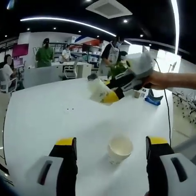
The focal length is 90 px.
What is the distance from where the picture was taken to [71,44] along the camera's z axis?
4.493 metres

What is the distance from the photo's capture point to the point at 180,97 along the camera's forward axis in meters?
2.690

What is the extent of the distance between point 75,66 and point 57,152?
2.513 meters

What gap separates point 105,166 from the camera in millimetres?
242

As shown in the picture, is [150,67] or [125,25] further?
[125,25]

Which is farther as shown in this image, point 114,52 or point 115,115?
point 114,52

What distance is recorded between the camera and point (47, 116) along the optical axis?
1.445 feet

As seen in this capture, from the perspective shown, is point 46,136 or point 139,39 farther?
point 139,39

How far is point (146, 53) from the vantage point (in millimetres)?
182

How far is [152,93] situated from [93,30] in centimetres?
542.8

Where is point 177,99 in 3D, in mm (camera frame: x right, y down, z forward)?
(4444, 84, 3321)

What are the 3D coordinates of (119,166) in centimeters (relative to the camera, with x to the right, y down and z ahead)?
(6.7, 25.6, 24.1)

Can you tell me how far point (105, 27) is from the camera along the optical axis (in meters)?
3.454

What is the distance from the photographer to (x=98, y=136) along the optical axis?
1.238 ft

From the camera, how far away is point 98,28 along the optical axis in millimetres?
3250

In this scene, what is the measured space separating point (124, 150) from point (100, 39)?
671.1 cm

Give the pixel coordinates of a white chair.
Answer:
(1, 73)

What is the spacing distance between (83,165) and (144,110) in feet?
1.919
